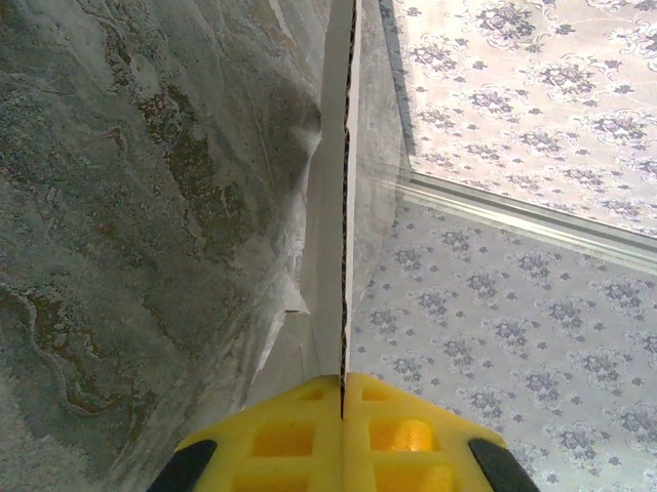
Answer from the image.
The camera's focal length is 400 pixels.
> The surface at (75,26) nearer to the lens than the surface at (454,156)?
Yes
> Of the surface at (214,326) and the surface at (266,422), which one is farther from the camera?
The surface at (214,326)
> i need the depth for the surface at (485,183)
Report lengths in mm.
643 millimetres
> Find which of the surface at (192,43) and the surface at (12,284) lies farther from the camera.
The surface at (192,43)
